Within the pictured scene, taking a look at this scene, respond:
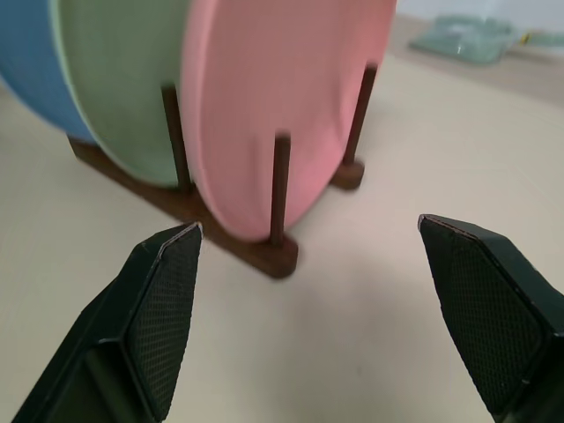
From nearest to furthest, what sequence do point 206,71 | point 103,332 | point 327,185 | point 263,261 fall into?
point 103,332, point 206,71, point 263,261, point 327,185

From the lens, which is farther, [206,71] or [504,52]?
[504,52]

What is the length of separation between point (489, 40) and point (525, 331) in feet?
1.904

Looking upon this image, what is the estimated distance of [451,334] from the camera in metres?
0.084

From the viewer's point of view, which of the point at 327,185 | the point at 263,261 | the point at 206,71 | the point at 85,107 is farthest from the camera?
the point at 327,185

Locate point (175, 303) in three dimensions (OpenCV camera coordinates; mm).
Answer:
(-23, 21, 78)

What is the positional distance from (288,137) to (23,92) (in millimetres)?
174

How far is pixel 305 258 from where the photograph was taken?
0.229m

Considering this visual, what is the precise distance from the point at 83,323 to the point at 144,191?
0.684 ft

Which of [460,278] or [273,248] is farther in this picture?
[273,248]

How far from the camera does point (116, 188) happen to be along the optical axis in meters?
0.275

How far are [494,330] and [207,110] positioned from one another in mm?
100

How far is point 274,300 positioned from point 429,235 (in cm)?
12.9

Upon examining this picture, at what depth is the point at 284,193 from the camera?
18.1cm

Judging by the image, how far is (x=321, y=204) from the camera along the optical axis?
0.880 ft

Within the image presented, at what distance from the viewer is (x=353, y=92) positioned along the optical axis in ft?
0.832

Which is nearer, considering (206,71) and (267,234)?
(206,71)

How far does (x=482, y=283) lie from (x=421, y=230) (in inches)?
1.25

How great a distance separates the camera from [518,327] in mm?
62

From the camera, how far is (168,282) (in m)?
0.074

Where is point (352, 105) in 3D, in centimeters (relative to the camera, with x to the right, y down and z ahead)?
(5.6, -7.9, 25.9)

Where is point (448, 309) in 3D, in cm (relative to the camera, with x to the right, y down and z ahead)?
(4.2, 2.4, 8.5)

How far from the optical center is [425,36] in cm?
53.8
